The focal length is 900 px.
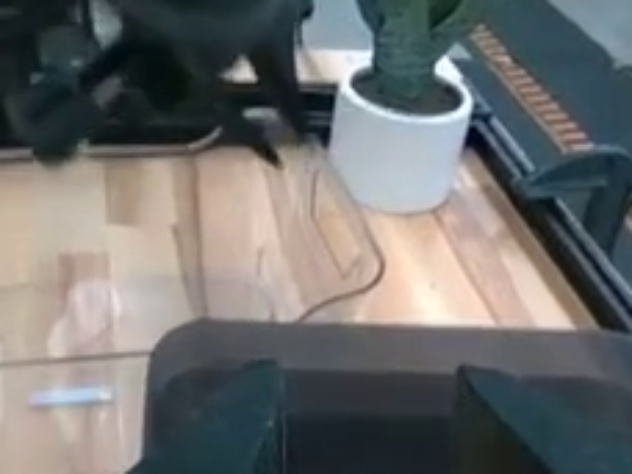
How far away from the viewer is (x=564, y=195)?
2.130 ft

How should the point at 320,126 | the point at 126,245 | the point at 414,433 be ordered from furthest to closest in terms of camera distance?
the point at 320,126, the point at 126,245, the point at 414,433

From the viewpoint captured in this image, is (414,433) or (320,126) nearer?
(414,433)

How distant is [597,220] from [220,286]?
0.30 metres

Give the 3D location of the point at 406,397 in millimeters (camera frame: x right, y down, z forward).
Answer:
(34, 61, 342)

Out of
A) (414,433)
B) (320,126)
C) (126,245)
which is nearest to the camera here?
(414,433)

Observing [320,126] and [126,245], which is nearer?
[126,245]

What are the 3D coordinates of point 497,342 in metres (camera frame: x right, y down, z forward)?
(0.070, 0.041, 0.347)

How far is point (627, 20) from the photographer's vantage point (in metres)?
3.43

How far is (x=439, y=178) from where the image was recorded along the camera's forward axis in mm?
634

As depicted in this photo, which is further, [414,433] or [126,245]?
[126,245]

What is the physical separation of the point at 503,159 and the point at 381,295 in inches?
7.30

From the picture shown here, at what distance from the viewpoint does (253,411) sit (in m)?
0.09

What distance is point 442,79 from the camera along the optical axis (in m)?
0.64

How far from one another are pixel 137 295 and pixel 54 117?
18.6cm

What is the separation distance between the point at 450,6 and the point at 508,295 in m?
0.19

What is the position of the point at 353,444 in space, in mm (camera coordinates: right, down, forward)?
(14, 81, 351)

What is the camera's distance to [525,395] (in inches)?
3.80

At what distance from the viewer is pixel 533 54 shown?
3028 mm

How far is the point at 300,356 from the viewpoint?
0.33 metres

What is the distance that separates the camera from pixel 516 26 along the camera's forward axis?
3227 mm

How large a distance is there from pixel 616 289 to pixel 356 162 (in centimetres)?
19.3

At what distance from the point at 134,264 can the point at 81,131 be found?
0.19m
